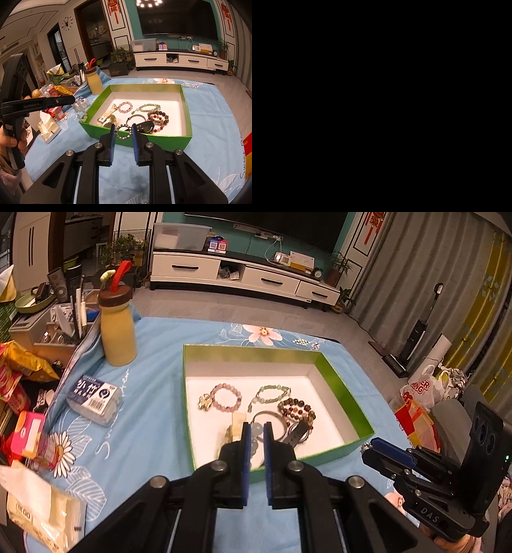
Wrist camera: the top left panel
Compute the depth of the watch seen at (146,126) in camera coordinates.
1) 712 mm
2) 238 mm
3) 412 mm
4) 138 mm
2
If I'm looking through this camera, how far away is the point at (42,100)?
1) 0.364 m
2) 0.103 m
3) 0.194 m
2
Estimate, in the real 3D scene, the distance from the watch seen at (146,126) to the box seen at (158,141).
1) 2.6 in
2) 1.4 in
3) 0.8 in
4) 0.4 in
1
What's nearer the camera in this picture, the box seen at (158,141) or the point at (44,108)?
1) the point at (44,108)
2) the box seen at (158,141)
1
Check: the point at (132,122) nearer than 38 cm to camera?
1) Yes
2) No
1
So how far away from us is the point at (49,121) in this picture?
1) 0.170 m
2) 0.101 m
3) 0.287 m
3
